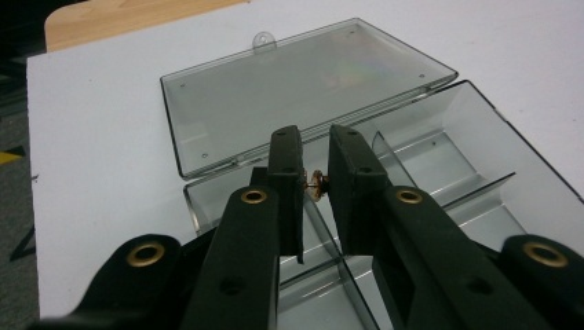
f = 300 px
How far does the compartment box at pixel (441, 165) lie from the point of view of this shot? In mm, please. I'd say 208 mm.
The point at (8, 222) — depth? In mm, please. Its depth is about 812 mm.
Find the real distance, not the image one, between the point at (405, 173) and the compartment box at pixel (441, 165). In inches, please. roughly 1.8 in
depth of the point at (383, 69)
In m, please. Approximately 0.257 m.
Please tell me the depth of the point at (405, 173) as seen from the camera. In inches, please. About 7.1 in from the camera.
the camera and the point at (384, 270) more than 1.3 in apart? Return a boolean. true
